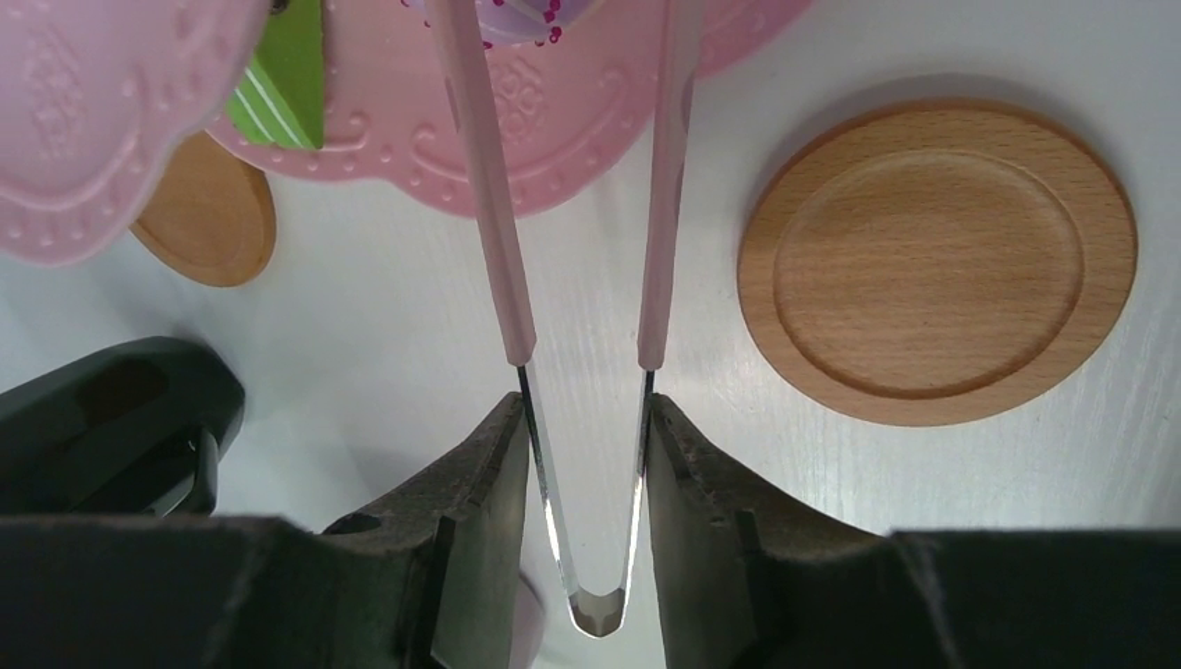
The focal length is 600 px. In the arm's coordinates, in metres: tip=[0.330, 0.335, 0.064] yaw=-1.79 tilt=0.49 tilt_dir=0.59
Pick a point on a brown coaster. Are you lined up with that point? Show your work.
Brown coaster: at (936, 261)
Going straight down, the gripper lands at: (649, 304)
Error right in the picture ≈ 0.074 m
Error up in the picture ≈ 0.031 m
Picture right, in the arm's axes = (cos(yaw), sin(yaw)) = (cos(-1.79), sin(-1.79)) = (-0.217, -0.976)
Picture up, in the arm's axes = (-sin(yaw), cos(yaw)) = (0.976, -0.217)
Move = error right × picture right + error up × picture up = 0.074 × (-0.217, -0.976) + 0.031 × (0.976, -0.217) = (0.014, -0.079) m
New position = tip + move = (0.330, 0.335) + (0.014, -0.079) = (0.344, 0.256) m
Distance to move = √(0.014² + (-0.079)²) = 0.080 m
Lined up (within 0.02 m)? 0.080 ≥ 0.02, so no
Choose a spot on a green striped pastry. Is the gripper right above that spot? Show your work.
Green striped pastry: at (276, 101)
Going straight down, the gripper lands at: (649, 304)
Error right in the picture ≈ -0.105 m
Error up in the picture ≈ 0.059 m
Picture right, in the arm's axes = (cos(yaw), sin(yaw)) = (cos(-1.79), sin(-1.79)) = (-0.217, -0.976)
Picture up, in the arm's axes = (-sin(yaw), cos(yaw)) = (0.976, -0.217)
Move = error right × picture right + error up × picture up = -0.105 × (-0.217, -0.976) + 0.059 × (0.976, -0.217) = (0.080, 0.090) m
New position = tip + move = (0.330, 0.335) + (0.080, 0.090) = (0.410, 0.425) m
Distance to move = √(0.080² + 0.090²) = 0.120 m
Lined up (within 0.02 m)? 0.120 ≥ 0.02, so no
